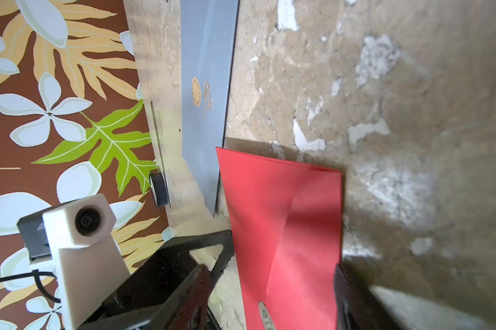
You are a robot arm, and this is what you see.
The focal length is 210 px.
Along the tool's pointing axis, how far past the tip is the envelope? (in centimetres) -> Close to 2.9 cm.
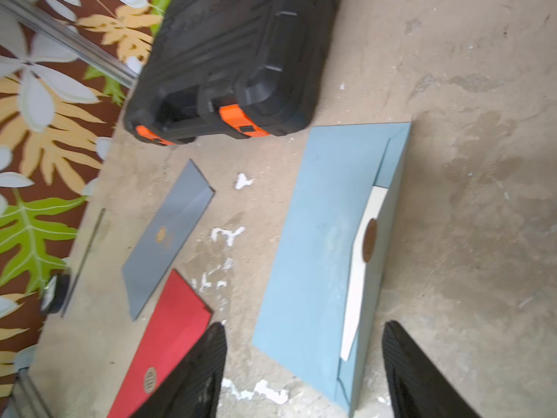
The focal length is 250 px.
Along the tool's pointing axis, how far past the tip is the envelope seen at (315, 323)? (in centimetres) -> Close to 8.7 cm.
